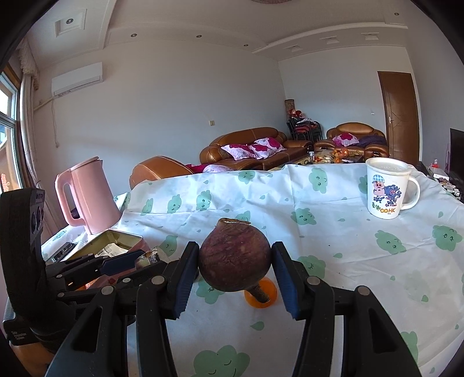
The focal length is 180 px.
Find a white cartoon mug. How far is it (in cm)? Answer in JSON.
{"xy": [387, 188], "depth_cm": 21.9}
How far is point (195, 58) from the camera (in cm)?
238.6
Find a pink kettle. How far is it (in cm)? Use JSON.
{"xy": [87, 194], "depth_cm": 38.8}
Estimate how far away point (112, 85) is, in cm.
167.0
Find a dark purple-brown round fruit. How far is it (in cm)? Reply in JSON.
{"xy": [235, 258], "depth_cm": 9.9}
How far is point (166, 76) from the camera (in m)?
2.172
